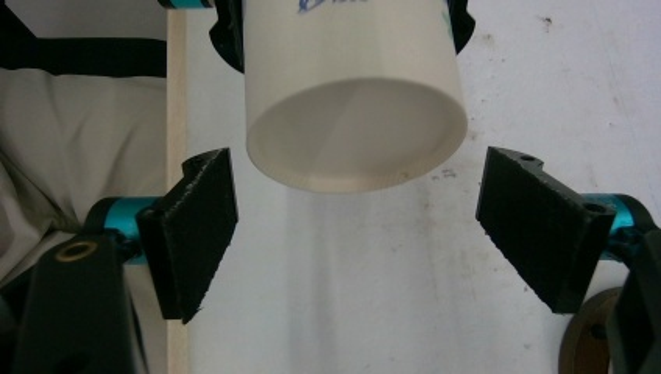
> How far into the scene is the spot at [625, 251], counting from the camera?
70 mm
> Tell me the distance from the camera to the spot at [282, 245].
200 mm
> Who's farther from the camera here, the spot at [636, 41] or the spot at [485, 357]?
the spot at [636, 41]
